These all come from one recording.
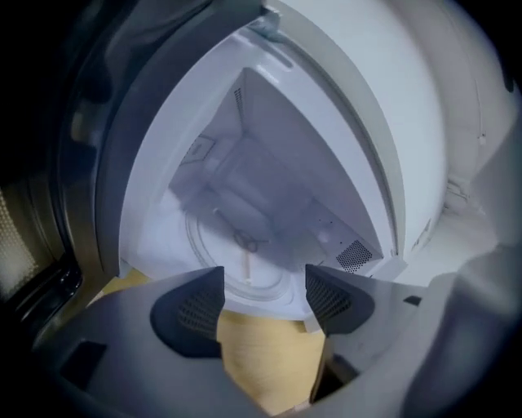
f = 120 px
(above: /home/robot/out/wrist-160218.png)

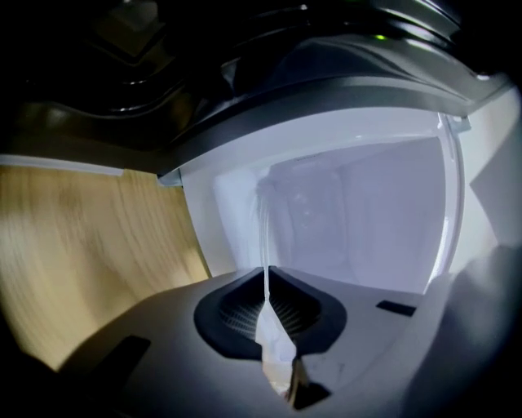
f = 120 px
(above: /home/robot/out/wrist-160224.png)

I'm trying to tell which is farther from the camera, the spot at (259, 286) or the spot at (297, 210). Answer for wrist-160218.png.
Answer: The spot at (297, 210).
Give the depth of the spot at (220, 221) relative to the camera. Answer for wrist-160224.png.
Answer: Approx. 8.5 cm.
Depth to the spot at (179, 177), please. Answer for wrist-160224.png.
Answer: Approx. 8.4 cm.
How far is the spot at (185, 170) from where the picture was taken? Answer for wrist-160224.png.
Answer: Approx. 8.1 cm.
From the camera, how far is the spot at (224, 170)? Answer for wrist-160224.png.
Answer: Approx. 7.7 cm.
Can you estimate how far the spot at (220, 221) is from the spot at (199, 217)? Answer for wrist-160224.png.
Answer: Approx. 1.8 cm.
